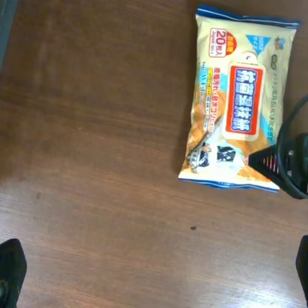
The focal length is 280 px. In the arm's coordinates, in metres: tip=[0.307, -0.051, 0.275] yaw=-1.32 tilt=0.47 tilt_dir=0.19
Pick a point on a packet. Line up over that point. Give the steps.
Packet: at (239, 106)
Going straight down, the gripper lands at: (156, 181)
Error right in the picture ≈ 0.105 m
Error up in the picture ≈ 0.098 m
Picture right, in the arm's axes = (cos(yaw), sin(yaw)) = (cos(-1.32), sin(-1.32)) = (0.248, -0.969)
Picture up, in the arm's axes = (-sin(yaw), cos(yaw)) = (0.969, 0.248)
Move = error right × picture right + error up × picture up = 0.105 × (0.248, -0.969) + 0.098 × (0.969, 0.248) = (0.121, -0.077) m
Target = tip + move = (0.307, -0.051) + (0.121, -0.077) = (0.428, -0.128) m
Length of the move = √(0.121² + (-0.077)²) = 0.143 m
Lined up before moving (within 0.02 m)? 0.143 ≥ 0.02, so no
